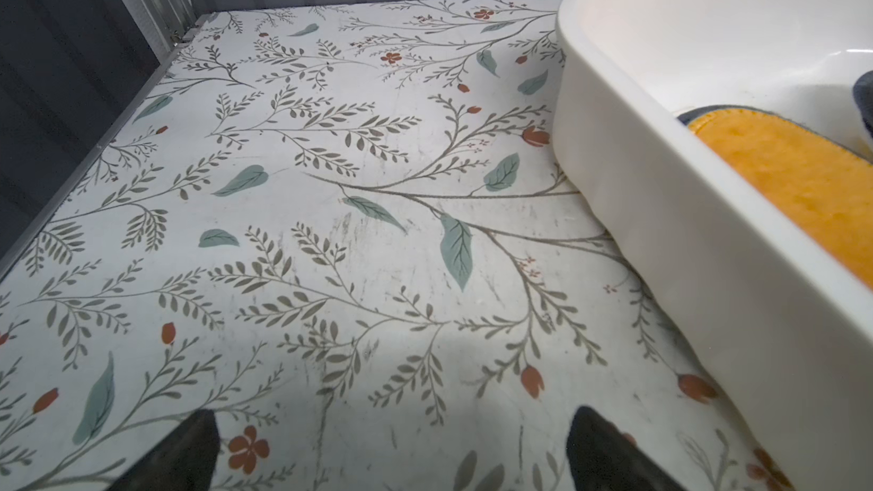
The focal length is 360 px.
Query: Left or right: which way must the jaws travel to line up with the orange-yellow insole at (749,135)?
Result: right
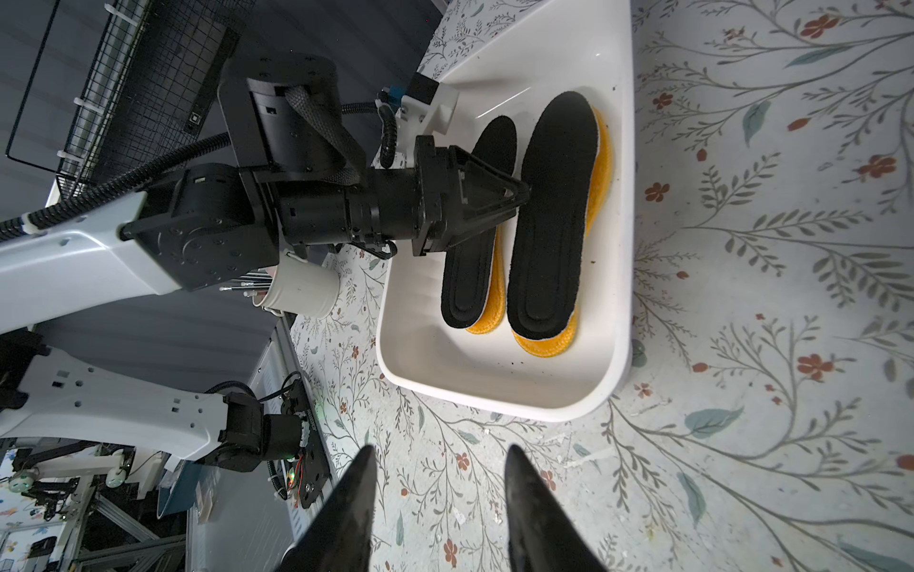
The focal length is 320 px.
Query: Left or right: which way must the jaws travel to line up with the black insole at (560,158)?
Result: right
